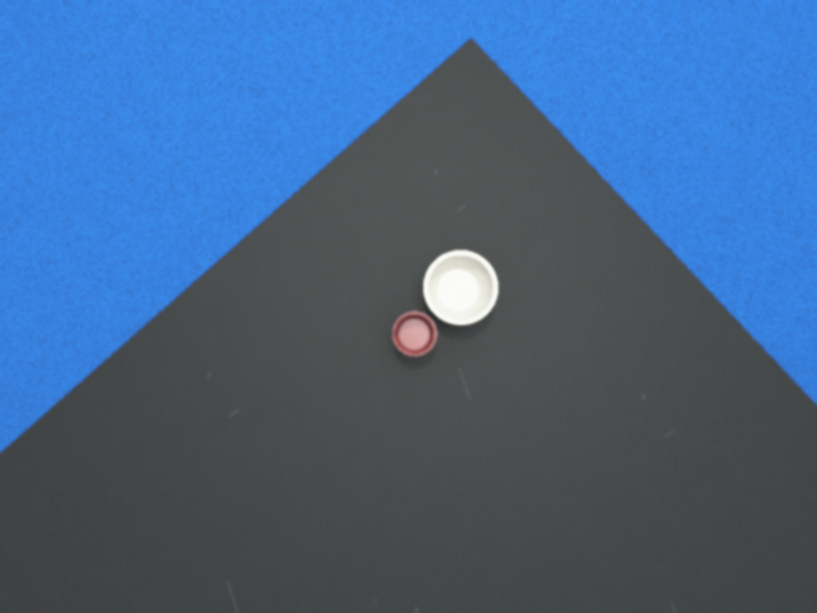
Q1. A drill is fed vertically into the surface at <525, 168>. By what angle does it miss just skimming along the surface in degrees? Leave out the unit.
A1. 90

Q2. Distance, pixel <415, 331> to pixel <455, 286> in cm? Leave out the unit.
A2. 7.2

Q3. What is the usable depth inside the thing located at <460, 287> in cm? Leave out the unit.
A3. 3.5

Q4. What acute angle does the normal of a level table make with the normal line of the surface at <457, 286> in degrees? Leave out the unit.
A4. 0

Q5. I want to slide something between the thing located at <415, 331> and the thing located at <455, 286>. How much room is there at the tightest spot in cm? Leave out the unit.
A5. 0.8

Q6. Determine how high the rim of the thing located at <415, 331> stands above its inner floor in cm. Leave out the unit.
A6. 3.3

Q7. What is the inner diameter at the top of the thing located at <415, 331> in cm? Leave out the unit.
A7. 4.7

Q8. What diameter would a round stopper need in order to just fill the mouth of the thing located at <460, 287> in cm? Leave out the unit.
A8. 7.6

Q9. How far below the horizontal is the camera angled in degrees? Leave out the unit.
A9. 86

